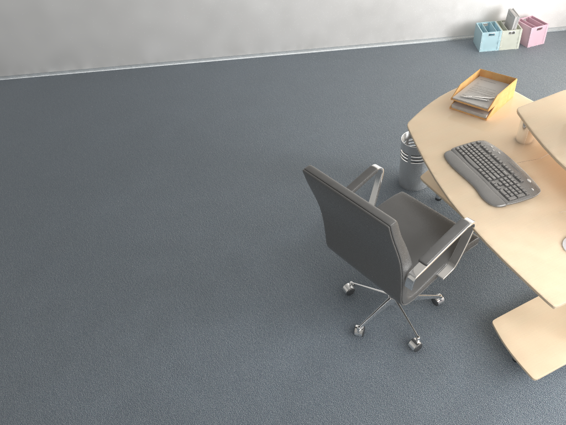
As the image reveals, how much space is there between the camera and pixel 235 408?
94.8 inches

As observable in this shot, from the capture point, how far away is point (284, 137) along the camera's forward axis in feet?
13.4

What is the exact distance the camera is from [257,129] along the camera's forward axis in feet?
13.9

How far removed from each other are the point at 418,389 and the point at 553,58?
3.67m

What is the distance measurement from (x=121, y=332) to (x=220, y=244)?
824 millimetres

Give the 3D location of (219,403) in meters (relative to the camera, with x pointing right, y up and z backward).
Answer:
(-0.31, -0.95, -2.43)

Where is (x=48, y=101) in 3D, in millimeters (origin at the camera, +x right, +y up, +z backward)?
(-2431, 1148, -5078)

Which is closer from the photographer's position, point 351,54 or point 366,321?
point 366,321

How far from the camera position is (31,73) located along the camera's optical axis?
5.57 metres

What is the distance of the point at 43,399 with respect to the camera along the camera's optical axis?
256 cm

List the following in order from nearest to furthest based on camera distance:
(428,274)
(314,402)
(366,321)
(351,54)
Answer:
(428,274)
(314,402)
(366,321)
(351,54)

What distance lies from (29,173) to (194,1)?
7.65 feet

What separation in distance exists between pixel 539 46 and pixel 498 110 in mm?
2597

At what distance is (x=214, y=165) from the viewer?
12.8 ft

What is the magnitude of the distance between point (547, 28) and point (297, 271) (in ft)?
12.0

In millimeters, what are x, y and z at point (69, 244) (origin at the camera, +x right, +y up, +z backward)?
(-1486, -225, -3418)

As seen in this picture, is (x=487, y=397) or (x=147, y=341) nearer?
(x=487, y=397)

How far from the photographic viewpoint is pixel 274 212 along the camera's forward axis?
3423 millimetres

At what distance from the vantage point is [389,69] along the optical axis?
4757 millimetres

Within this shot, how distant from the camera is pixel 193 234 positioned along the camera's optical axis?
3.35 meters

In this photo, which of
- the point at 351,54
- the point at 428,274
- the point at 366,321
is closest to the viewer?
the point at 428,274

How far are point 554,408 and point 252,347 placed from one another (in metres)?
1.47
